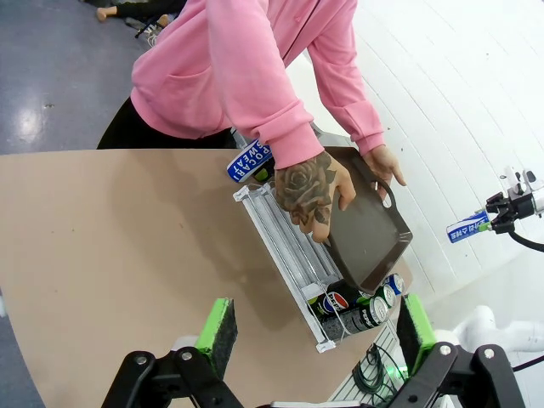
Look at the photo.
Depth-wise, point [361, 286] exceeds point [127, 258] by 95 mm.
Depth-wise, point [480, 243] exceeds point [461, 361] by 1560 mm.
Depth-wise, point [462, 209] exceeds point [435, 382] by 1630 mm.
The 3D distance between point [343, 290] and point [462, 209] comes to 1583 mm.
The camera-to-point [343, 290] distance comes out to 552 mm.
